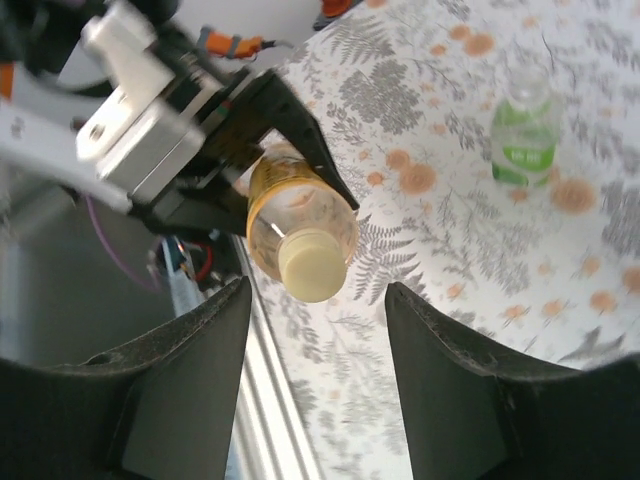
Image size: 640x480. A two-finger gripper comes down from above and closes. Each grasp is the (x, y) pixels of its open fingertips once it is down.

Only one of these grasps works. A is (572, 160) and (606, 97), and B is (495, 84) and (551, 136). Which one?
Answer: B

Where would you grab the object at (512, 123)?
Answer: [[480, 118], [580, 96]]

